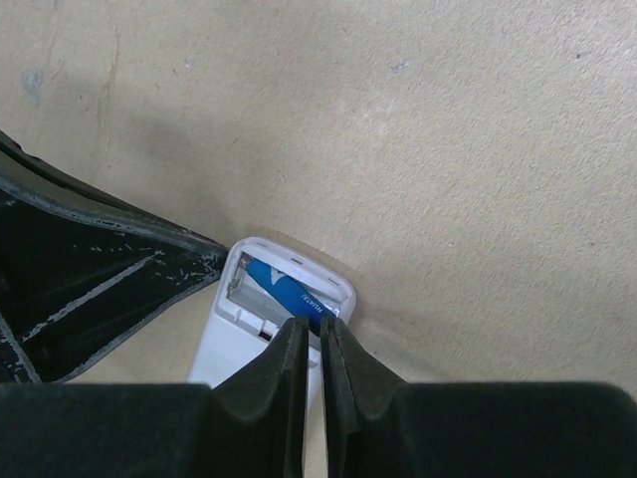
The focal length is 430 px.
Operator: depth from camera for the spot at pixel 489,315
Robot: 15 cm
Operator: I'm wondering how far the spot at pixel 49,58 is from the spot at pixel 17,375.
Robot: 16 cm
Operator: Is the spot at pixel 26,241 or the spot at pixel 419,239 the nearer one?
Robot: the spot at pixel 26,241
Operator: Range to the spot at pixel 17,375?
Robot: 13 cm
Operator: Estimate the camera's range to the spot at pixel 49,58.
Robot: 21 cm
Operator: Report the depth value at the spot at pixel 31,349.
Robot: 13 cm
